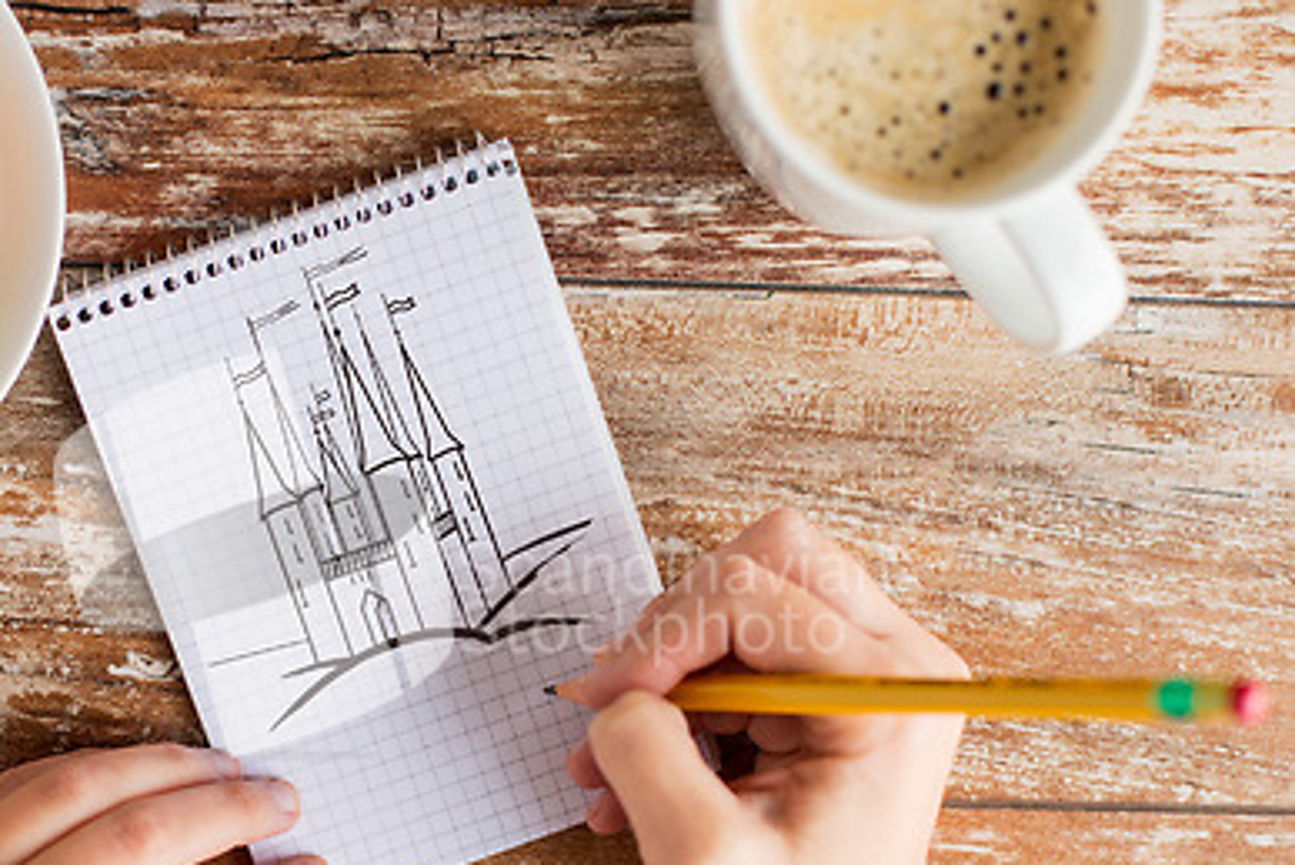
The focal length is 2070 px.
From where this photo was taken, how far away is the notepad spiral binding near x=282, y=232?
0.485 metres.
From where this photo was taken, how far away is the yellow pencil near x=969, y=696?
0.390 metres.
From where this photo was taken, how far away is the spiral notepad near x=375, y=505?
0.489 metres.
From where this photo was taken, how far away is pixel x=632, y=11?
0.483 metres.
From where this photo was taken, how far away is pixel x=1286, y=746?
0.495 metres.
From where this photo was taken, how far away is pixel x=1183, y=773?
0.496 metres.
